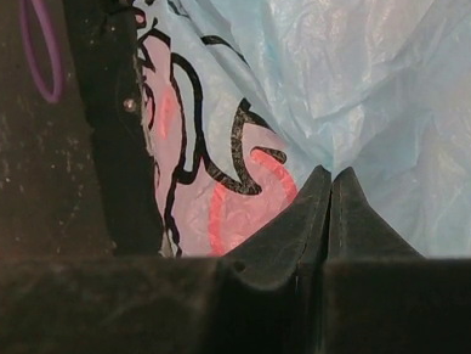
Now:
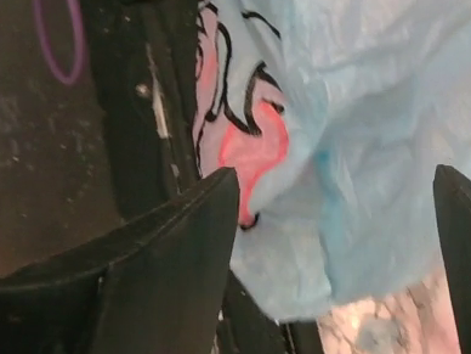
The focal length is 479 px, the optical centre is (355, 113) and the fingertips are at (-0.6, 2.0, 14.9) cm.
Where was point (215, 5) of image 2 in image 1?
[163, 32]
